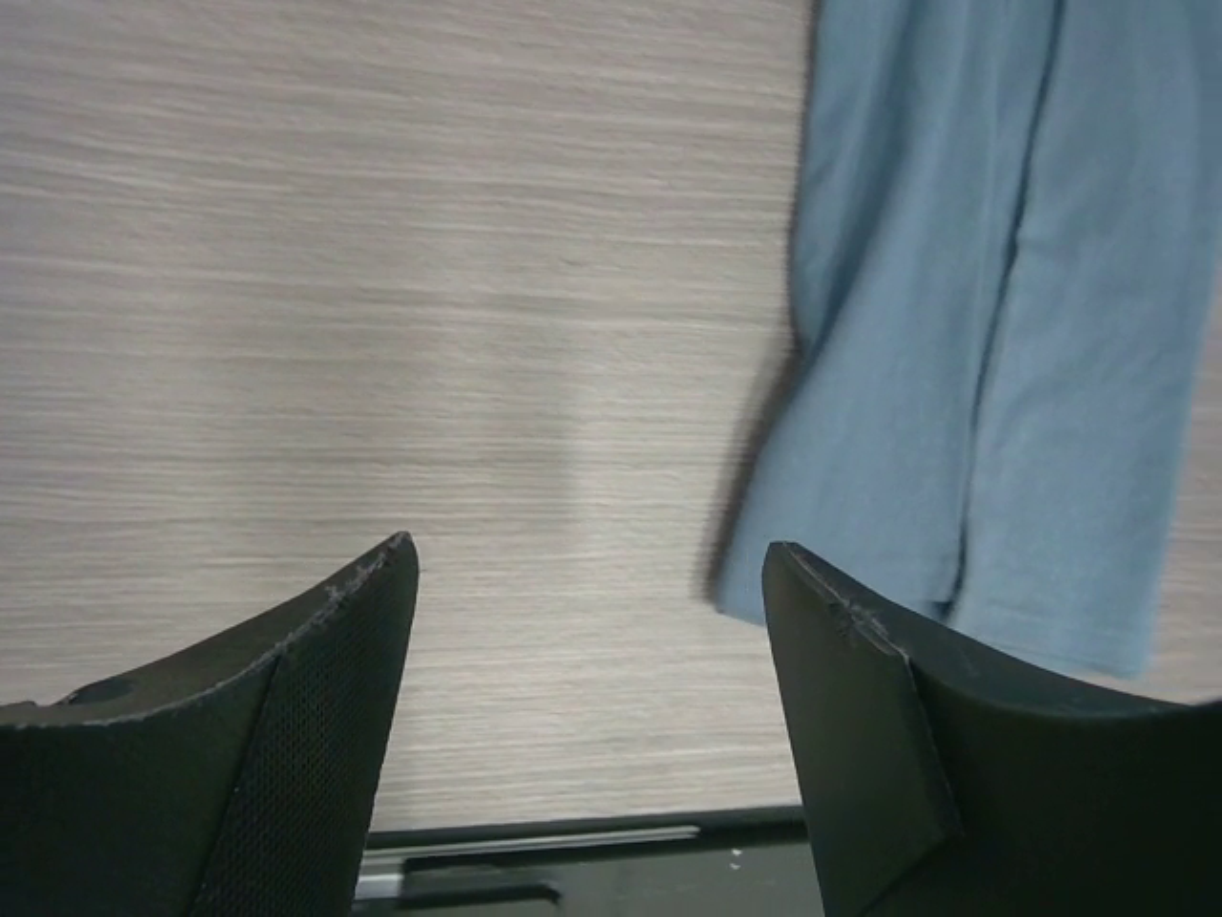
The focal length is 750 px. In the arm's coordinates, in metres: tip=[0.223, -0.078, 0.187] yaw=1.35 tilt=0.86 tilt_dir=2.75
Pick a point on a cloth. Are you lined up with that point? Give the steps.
Cloth: at (1007, 220)
Where the gripper would land if lowered vertically: (521, 490)
Offset right in the picture ≈ 0.233 m
Offset up in the picture ≈ 0.127 m
Picture right, in the arm's axes = (cos(yaw), sin(yaw)) = (cos(1.35), sin(1.35)) = (0.219, 0.976)
Picture up, in the arm's axes = (-sin(yaw), cos(yaw)) = (-0.976, 0.219)
Move = offset right × picture right + offset up × picture up = 0.233 × (0.219, 0.976) + 0.127 × (-0.976, 0.219) = (-0.073, 0.255) m
Target = tip + move = (0.223, -0.078) + (-0.073, 0.255) = (0.150, 0.177) m
Length of the move = √((-0.073)² + 0.255²) = 0.265 m
Lined up (within 0.02 m)? 0.265 ≥ 0.02, so no
